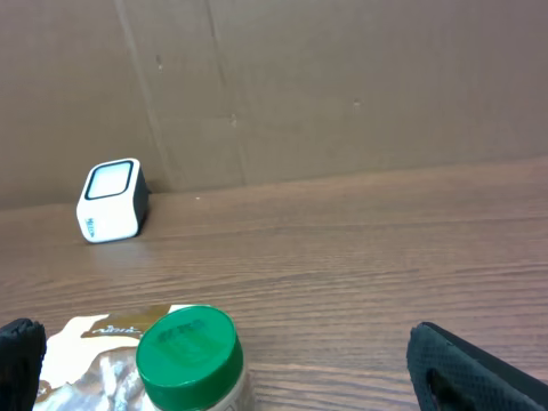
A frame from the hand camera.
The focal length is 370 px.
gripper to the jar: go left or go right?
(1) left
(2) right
(1) left
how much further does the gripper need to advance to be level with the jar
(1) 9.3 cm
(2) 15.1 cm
(1) 9.3 cm
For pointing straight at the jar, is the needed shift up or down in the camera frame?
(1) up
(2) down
(2) down
